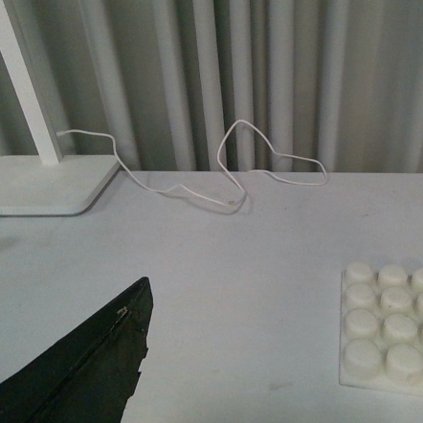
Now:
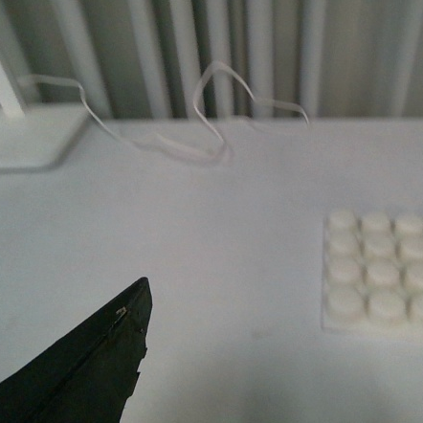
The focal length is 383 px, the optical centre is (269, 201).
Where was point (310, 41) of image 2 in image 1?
[328, 101]
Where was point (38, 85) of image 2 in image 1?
[75, 139]
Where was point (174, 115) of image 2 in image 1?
[198, 168]
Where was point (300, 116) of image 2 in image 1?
[318, 168]
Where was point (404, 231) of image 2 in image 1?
[421, 285]
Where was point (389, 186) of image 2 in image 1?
[405, 239]
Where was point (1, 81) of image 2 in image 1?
[42, 134]
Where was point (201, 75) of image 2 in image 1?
[225, 130]
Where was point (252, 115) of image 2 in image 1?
[271, 168]
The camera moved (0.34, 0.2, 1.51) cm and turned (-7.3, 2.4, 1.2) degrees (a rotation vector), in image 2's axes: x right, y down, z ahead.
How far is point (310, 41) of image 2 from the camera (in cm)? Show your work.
In image 1: (328, 101)
Lens distortion: small
Without the rotation = (328, 101) rotated by (7.3, -2.4, -1.2) degrees = (311, 46)
Parallax in y = 46 − 41 = 5 px, too small to triangulate
Depth by eye ≈ 53.0 cm
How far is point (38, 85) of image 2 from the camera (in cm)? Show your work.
In image 1: (75, 139)
Lens distortion: small
Without the rotation = (75, 139) rotated by (7.3, -2.4, -1.2) degrees = (46, 90)
Parallax in x = 46 − 38 = 8 px, too small to triangulate
Depth by eye ≈ 57.8 cm
